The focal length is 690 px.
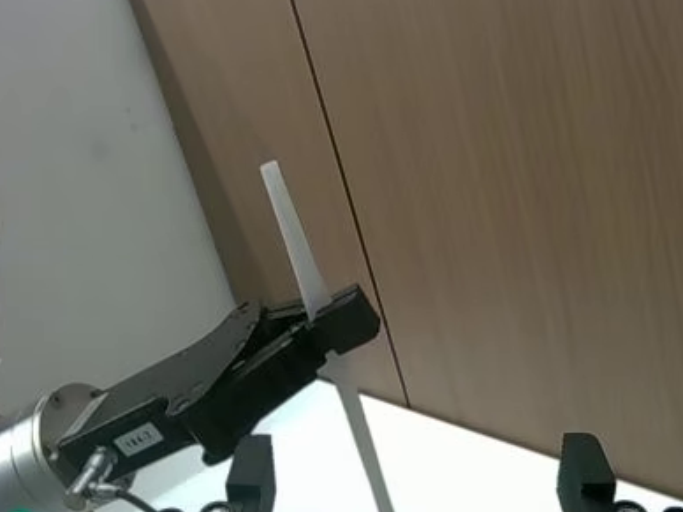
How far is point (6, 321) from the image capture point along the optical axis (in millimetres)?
875

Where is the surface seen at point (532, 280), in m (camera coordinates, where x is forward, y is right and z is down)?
(0.528, 0.147, 0.019)

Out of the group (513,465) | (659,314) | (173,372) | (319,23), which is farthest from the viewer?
(319,23)

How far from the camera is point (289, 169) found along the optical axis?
76.5 centimetres

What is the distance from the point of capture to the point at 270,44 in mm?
702

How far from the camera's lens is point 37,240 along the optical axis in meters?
0.889

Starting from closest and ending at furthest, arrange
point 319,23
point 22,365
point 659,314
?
point 659,314
point 319,23
point 22,365

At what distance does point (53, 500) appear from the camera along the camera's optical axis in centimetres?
29.3

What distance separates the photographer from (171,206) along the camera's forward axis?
3.223 feet

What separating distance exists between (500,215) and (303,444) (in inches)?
14.06

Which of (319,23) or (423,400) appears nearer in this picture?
(319,23)

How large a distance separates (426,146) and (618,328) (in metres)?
0.209

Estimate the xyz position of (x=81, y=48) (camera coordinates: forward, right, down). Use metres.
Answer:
(0.897, -0.324, -0.259)

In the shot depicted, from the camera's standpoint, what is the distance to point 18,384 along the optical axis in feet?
2.918

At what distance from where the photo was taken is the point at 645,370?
47.2 cm

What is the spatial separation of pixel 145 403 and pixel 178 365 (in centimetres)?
2.7

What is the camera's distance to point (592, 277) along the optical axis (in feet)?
1.575

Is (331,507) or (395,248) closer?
(331,507)

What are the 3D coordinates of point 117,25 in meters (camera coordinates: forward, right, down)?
(0.918, -0.287, -0.294)

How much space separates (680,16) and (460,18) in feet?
0.538

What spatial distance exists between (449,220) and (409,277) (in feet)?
0.315

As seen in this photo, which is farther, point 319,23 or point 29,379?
point 29,379

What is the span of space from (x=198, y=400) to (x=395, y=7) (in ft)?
1.291
